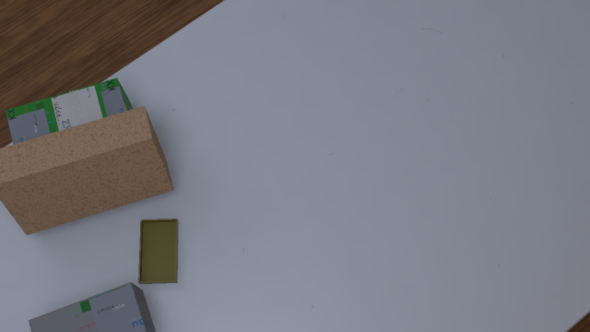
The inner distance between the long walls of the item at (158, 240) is 3.7 cm.
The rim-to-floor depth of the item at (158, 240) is 0.8 cm.
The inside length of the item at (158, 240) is 6.5 cm.
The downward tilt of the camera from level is 72 degrees.
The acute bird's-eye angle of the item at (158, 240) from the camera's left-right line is 88 degrees.
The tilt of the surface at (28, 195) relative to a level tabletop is 69 degrees.
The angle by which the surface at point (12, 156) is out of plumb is 69 degrees.
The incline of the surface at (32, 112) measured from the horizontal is 0 degrees.
